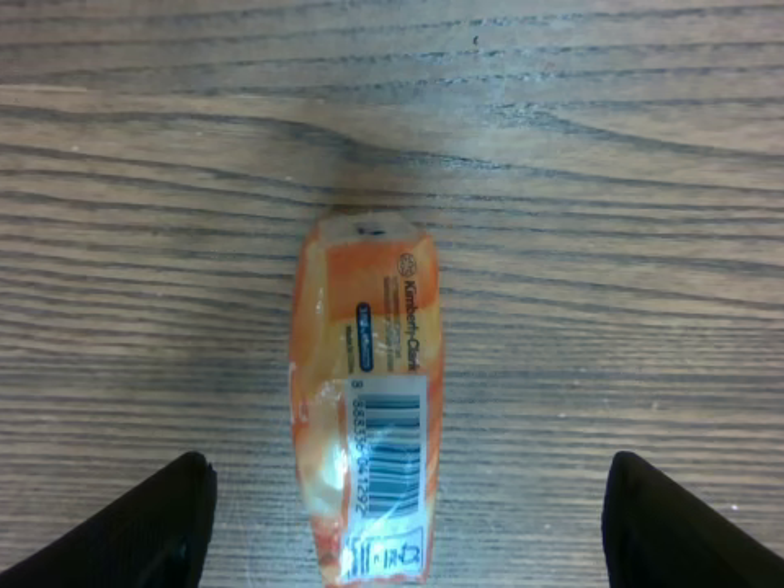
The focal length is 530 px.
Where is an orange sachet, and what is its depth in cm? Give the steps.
Position in the image: (365, 378)
Endpoints: (291, 399), (441, 399)
Size in pixels = 441 - 291 = 150 px
Physical size ~ 3.0 cm
Depth = focal length * physical size / size in pixels = 530 * 3.0 / 150 = 10.6 cm
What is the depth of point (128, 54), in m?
0.135
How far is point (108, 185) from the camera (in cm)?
14.1
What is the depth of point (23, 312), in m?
0.147
